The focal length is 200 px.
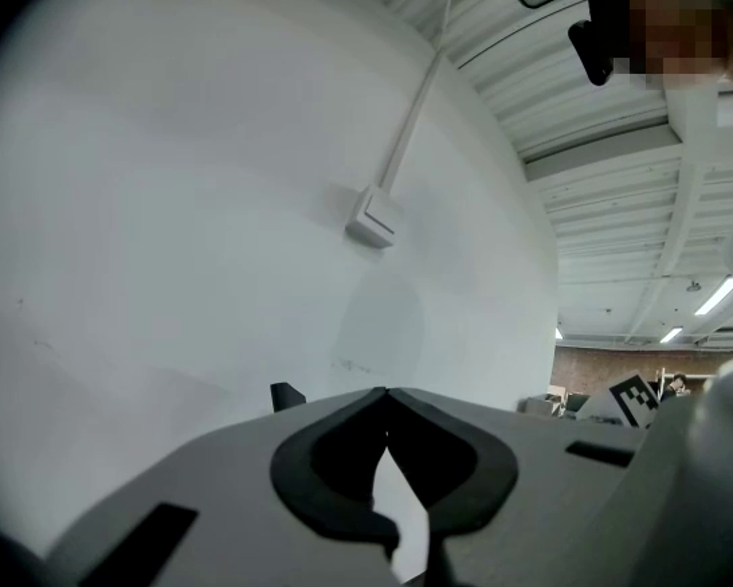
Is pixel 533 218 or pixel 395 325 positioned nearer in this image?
pixel 395 325

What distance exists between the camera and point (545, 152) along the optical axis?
1011 millimetres

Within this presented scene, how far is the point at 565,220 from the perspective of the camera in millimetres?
1448

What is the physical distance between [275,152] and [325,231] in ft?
0.538

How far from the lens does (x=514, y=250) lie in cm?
82.3

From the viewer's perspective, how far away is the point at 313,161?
12.84 inches

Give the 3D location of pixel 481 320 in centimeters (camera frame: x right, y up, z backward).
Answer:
(37.3, -8.9, -59.6)

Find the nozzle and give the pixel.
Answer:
(289, 394)

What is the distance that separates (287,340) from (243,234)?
16.9cm

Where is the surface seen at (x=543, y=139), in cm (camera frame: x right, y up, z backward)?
(125.3, 114.5, -93.0)

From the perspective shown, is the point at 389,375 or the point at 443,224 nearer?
the point at 389,375

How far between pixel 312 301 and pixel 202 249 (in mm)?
178

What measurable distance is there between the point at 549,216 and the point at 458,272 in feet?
6.606

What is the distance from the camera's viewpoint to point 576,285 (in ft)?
7.653

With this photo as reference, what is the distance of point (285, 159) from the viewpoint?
0.300 meters

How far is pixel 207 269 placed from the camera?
9.58 inches

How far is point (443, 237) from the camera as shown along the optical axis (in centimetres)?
50.6

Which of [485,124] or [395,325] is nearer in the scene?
[395,325]
